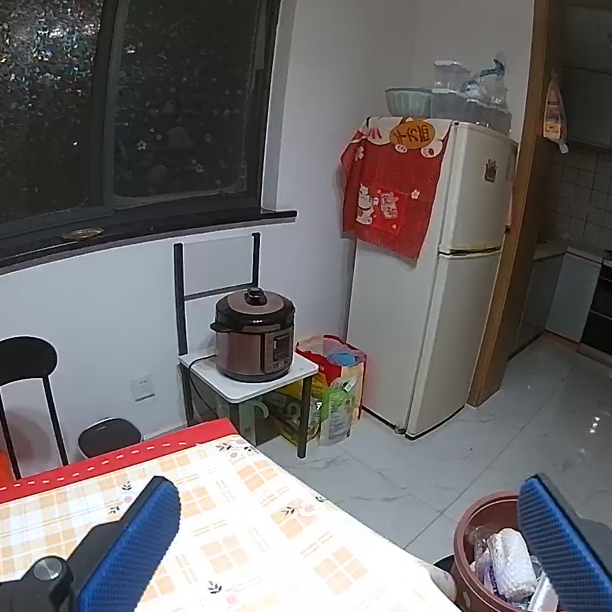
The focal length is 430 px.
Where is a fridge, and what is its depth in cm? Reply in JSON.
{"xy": [417, 318], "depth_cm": 170.9}
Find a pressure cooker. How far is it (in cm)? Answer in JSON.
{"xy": [252, 327], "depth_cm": 131.3}
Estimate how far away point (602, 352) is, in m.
2.95
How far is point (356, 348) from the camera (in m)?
2.02
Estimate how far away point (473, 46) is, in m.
1.56
